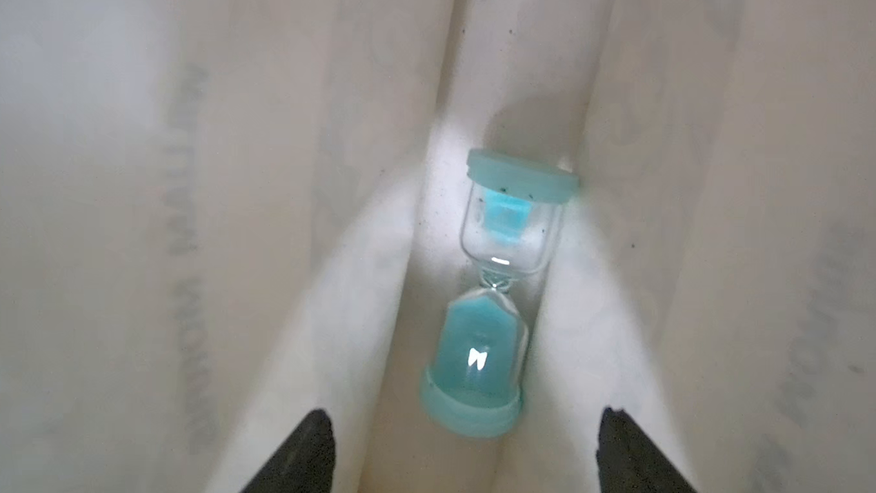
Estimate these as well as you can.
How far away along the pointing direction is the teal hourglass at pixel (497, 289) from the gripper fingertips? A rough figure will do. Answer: Roughly 4 in.
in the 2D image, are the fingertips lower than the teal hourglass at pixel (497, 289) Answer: Yes.
